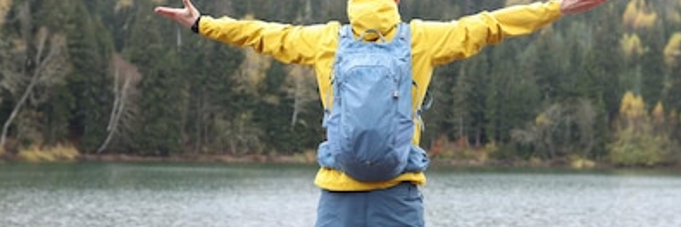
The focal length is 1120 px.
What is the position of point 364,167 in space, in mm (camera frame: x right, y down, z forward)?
(130, 291, 5991)

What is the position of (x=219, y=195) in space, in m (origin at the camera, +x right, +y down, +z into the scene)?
(-5.65, 3.84, 52.56)

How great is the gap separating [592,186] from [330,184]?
6682cm

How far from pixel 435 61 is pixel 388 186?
2.53 feet

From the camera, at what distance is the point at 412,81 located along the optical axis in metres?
6.29

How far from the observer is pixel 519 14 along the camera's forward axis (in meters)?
6.27

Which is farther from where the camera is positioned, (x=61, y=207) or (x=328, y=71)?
(x=61, y=207)

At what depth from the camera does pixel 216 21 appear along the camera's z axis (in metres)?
6.78

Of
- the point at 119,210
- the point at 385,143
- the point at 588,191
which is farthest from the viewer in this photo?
the point at 588,191

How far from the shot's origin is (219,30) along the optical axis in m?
6.68

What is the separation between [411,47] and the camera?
20.7 ft

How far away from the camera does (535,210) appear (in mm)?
47680

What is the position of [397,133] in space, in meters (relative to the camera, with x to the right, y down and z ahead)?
(0.30, 0.11, 5.99)

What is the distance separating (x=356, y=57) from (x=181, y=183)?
187 feet

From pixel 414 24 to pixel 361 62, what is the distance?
48cm

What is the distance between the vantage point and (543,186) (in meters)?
69.4

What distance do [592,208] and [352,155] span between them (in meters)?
45.7

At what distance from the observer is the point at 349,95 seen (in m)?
6.00

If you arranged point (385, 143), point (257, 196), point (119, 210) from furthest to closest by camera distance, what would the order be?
point (257, 196)
point (119, 210)
point (385, 143)

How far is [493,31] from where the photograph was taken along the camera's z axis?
6251mm

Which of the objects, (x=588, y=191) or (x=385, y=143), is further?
(x=588, y=191)

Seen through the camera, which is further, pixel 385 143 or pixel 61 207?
pixel 61 207

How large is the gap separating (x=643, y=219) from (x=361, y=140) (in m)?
41.0
